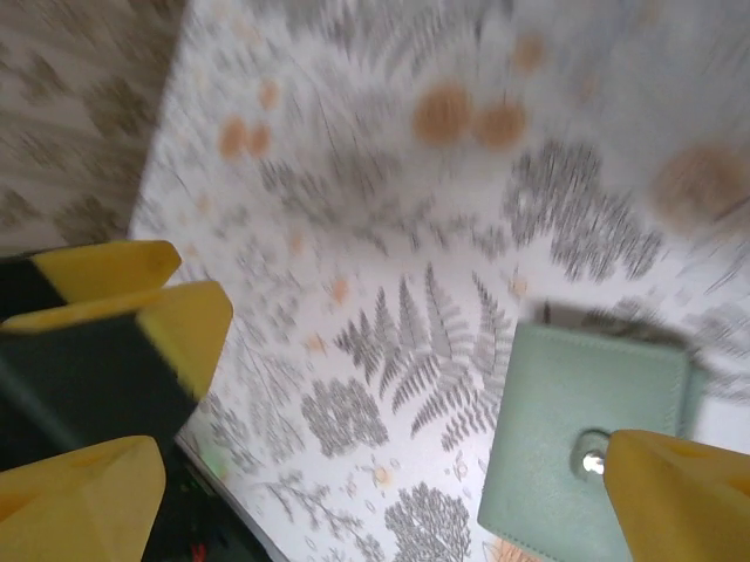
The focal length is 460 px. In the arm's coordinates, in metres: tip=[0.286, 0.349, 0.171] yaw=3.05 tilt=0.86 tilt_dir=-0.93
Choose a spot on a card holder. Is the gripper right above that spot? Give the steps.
Card holder: pixel (577, 386)
Where the gripper would land: (582, 395)
Gap right in the image ~ -0.002 m
Gap up in the image ~ 0.004 m
Image right, in the arm's axes = (cos(yaw), sin(yaw)) = (cos(3.05), sin(3.05)) = (-0.996, 0.091)
Image up, in the arm's axes = (-sin(yaw), cos(yaw)) = (-0.091, -0.996)
Move = gap right * image right + gap up * image up = -0.002 * (-0.996, 0.091) + 0.004 * (-0.091, -0.996) = (0.002, -0.004) m
Goal = tip + move = (0.286, 0.349) + (0.002, -0.004) = (0.288, 0.345) m
Distance to move = sqrt(0.002**2 + (-0.004)**2) = 0.004 m
Lined up (within 0.02 m)? 0.004 < 0.02, so yes
